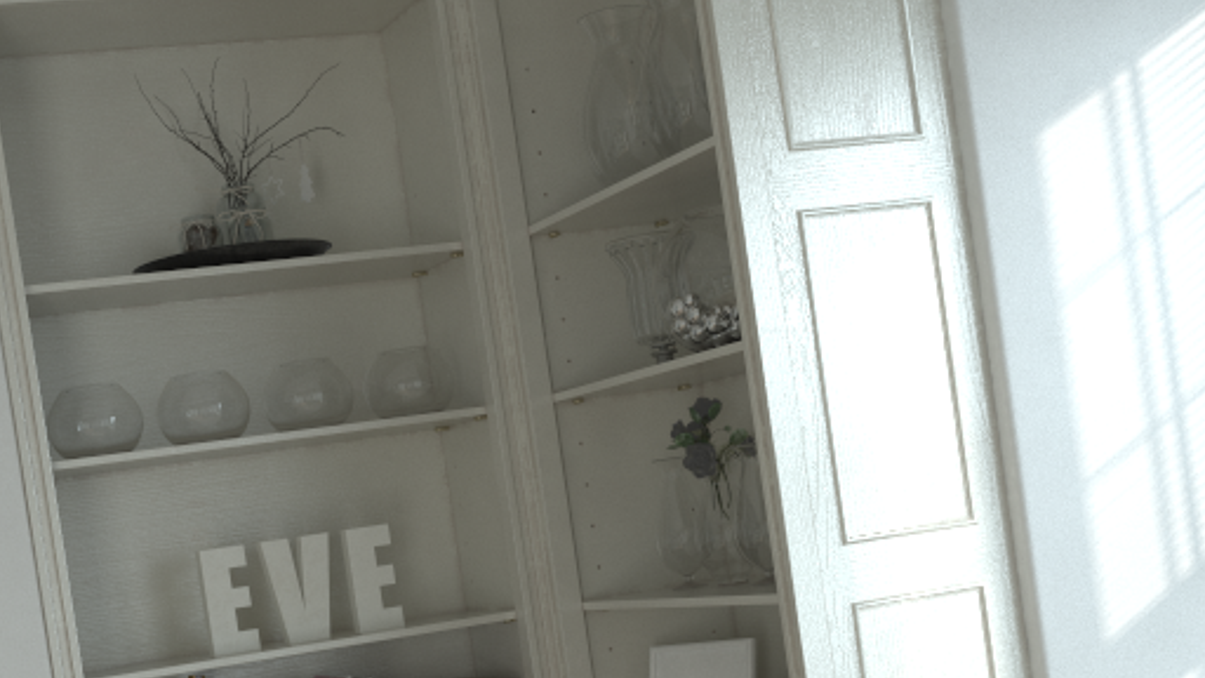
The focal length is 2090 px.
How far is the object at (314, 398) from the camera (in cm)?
414.1
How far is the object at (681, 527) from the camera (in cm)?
401.8
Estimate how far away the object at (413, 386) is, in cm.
420.8
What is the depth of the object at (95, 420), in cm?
400.9
